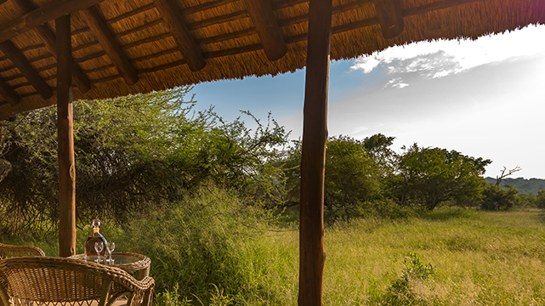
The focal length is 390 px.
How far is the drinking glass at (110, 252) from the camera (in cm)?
269.7
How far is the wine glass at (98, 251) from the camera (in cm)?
267.8
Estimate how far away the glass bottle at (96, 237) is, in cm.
274.7
